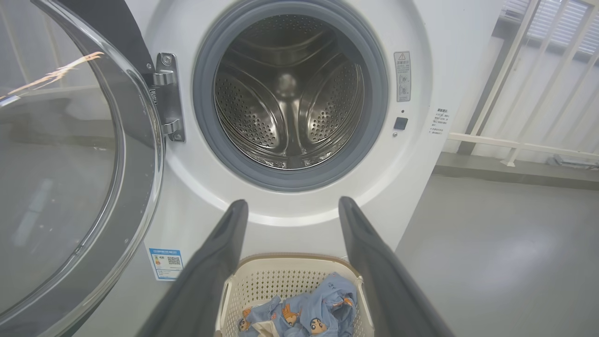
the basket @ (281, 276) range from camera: 534 millimetres.
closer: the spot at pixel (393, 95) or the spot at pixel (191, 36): The spot at pixel (191, 36).
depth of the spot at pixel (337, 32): 352 millimetres.
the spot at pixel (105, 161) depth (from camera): 259 millimetres.
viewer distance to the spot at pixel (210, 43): 330 millimetres.
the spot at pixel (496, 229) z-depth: 914 millimetres.
